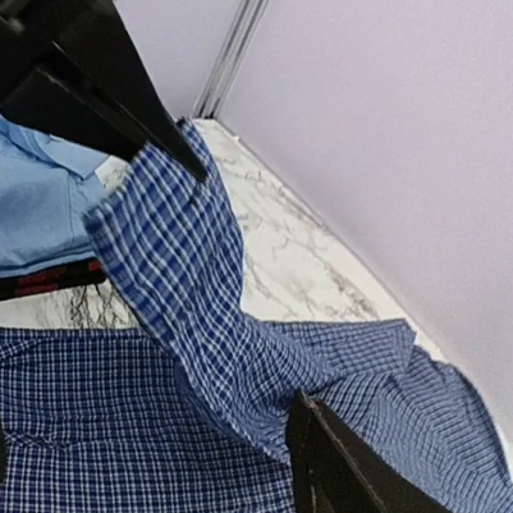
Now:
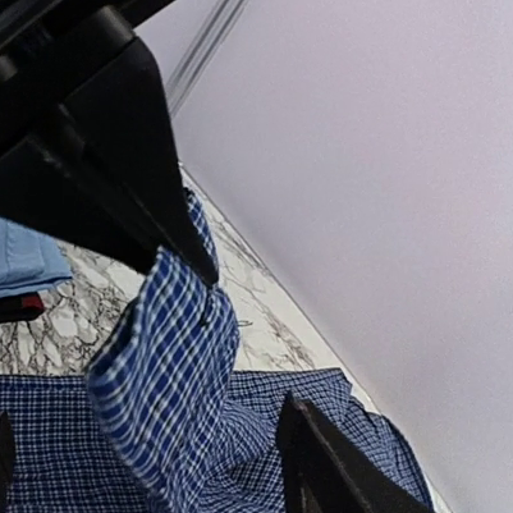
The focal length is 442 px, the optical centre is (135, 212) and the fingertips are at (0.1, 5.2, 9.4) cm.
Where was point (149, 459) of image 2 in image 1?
[152, 307]
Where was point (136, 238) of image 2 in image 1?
[128, 137]
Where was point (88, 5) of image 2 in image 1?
out of view
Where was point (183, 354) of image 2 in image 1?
[177, 226]
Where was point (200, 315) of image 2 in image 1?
[189, 196]
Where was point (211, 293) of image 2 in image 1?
[202, 185]
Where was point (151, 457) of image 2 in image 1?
[154, 305]
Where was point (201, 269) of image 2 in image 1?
[188, 163]
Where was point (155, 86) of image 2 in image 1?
[117, 24]
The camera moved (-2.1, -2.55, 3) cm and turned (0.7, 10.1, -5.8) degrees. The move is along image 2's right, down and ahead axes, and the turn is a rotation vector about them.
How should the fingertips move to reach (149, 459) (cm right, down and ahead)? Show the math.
In image 1: (152, 307)
Lens distortion: too large to triangulate
Depth by eye ≈ 8.9 cm
Right of the camera ≈ 0.3 cm
Down from the camera ≈ 5.6 cm
From the fingertips = (right, down, depth) - fingertips = (0.3, 5.6, 8.9) - (0.1, 5.2, 9.4) = (0.2, 0.4, -0.5) cm
Between the fingers? yes
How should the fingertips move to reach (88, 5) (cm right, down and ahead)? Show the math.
In image 1: out of view, so can't triangulate
Depth by eye ≈ 9.1 cm
Right of the camera ≈ -1.0 cm
Down from the camera ≈ -4.6 cm
From the fingertips = (right, down, depth) - fingertips = (-1.0, -4.6, 9.1) - (0.1, 5.2, 9.4) = (-1.1, -9.8, -0.3) cm
Between the fingers? no
